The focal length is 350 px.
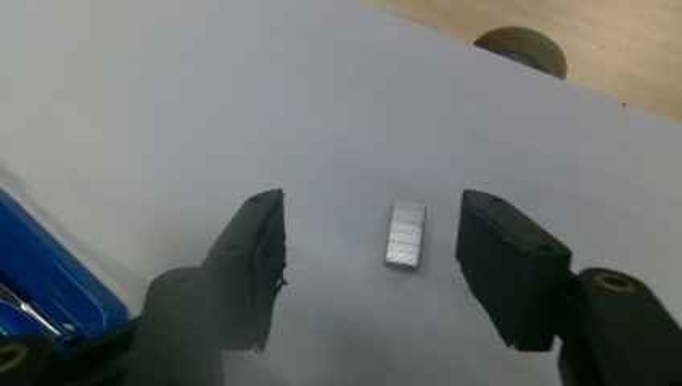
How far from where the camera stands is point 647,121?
144 mm

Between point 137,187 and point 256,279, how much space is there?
0.11 m

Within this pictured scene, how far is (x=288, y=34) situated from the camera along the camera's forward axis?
17.6 centimetres

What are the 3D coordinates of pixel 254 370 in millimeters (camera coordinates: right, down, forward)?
(-31, 64, 125)

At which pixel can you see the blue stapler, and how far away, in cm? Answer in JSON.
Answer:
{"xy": [49, 282], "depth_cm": 13.0}

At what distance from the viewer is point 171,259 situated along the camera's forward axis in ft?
0.47

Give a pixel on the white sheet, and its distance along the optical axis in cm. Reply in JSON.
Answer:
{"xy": [161, 97], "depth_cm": 17.0}

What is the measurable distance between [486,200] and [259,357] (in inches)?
3.78

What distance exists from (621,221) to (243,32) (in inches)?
7.40

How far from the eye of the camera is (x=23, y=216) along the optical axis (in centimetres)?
14.8

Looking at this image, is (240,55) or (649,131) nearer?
(649,131)

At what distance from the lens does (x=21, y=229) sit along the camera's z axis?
0.14 metres

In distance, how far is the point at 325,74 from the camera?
0.17 meters

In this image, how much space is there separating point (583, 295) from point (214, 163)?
14.0cm

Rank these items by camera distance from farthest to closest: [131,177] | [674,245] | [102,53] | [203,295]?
[102,53]
[131,177]
[674,245]
[203,295]

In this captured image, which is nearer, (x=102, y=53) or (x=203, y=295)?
(x=203, y=295)

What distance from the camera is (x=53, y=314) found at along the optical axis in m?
0.12

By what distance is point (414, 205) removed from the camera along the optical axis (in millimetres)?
136

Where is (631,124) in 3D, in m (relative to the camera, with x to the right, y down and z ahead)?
(0.121, -0.028, 0.144)

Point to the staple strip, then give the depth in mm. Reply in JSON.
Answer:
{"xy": [404, 234], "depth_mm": 133}
